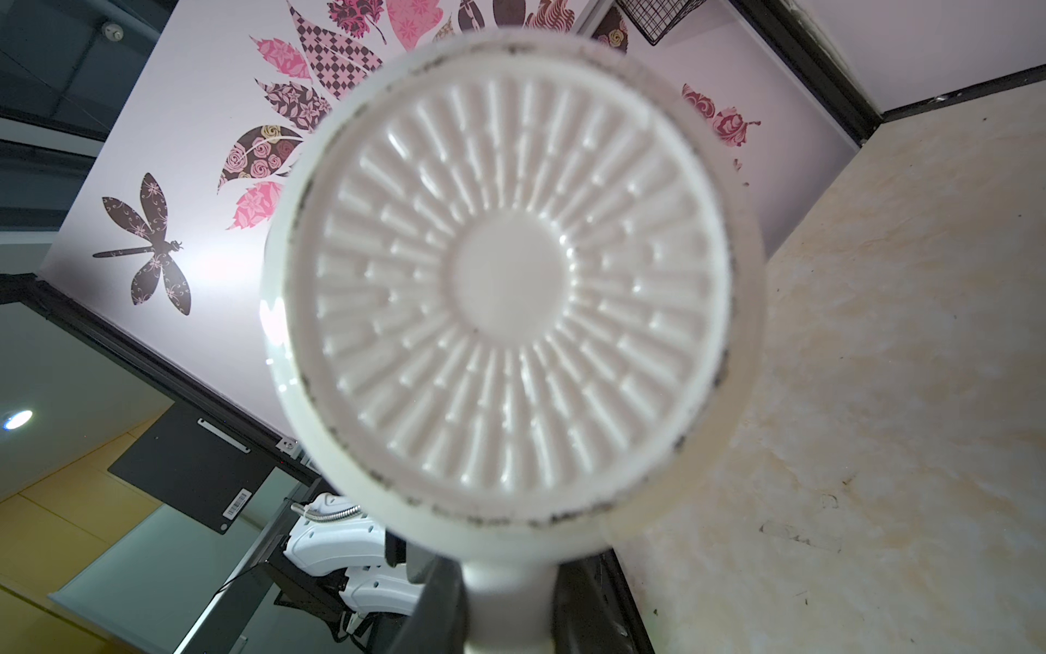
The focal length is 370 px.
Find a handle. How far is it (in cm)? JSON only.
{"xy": [510, 591], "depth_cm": 6.2}
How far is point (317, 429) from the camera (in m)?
0.058
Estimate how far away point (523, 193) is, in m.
0.068
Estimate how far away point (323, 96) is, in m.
0.576
